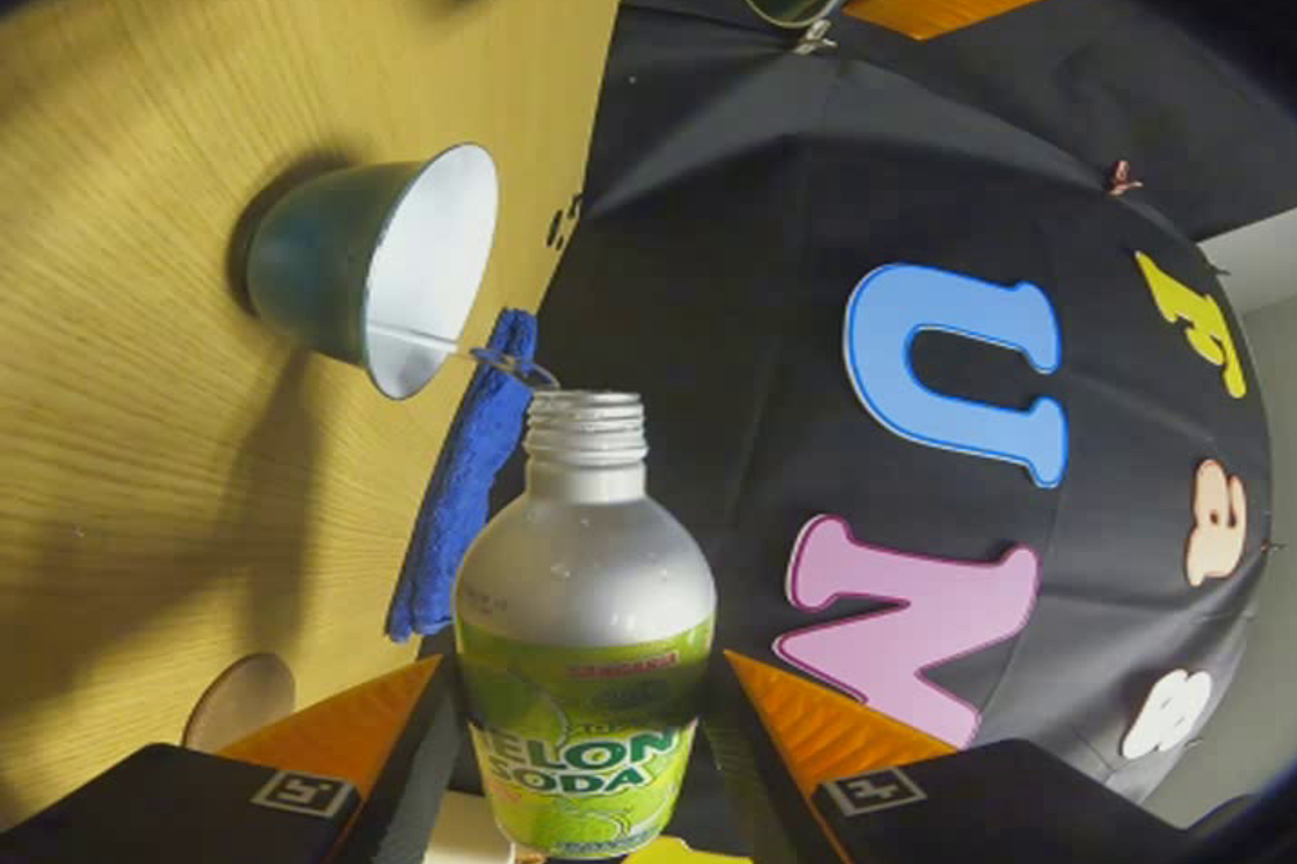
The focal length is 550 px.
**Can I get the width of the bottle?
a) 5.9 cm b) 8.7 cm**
a) 5.9 cm

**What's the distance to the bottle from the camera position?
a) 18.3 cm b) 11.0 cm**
b) 11.0 cm

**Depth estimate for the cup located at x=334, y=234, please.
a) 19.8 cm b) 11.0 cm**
b) 11.0 cm

